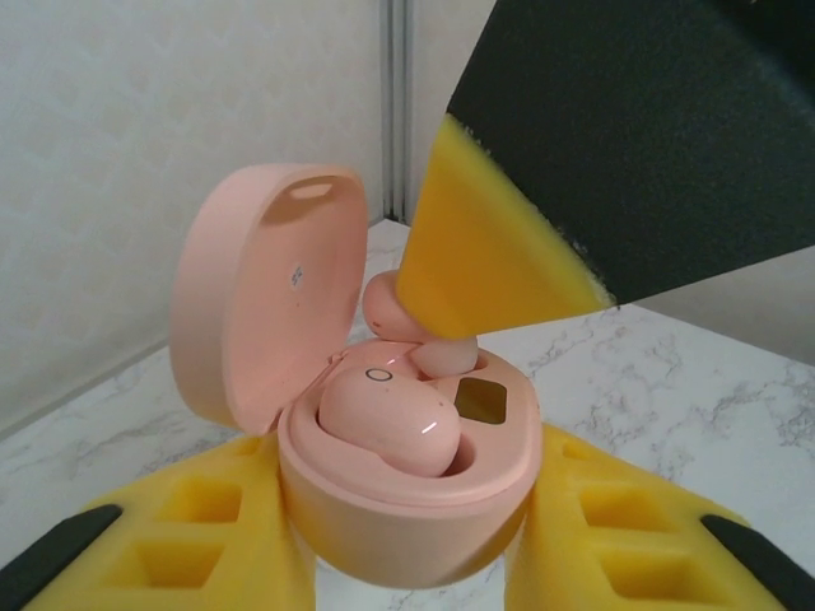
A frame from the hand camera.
Query: After a vertical flip of this frame, where would the pink charging case at 268,289 appear: left or right?
A: right B: left
Result: B
Query: Because of the pink charging case at 268,289, which side of the frame is the safe lane, left or right?
A: left B: right
Result: B
